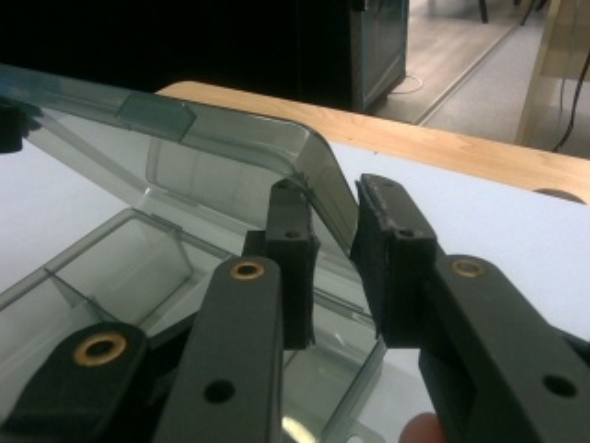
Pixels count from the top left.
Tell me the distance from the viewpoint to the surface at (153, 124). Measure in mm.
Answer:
130
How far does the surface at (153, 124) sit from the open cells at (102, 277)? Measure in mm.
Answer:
148
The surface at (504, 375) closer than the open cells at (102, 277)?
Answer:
yes
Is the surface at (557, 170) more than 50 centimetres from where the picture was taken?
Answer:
no
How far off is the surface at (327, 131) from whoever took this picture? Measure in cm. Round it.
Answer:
46
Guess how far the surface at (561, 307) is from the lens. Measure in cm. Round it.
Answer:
23
